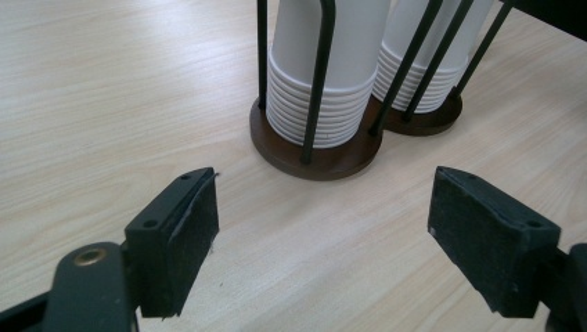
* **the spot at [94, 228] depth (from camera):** 18 cm
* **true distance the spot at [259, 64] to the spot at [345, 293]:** 16 cm
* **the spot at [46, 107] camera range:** 24 cm
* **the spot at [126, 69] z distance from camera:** 28 cm
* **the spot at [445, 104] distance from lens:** 27 cm
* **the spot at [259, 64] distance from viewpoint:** 22 cm
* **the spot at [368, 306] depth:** 17 cm
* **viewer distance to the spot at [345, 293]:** 17 cm
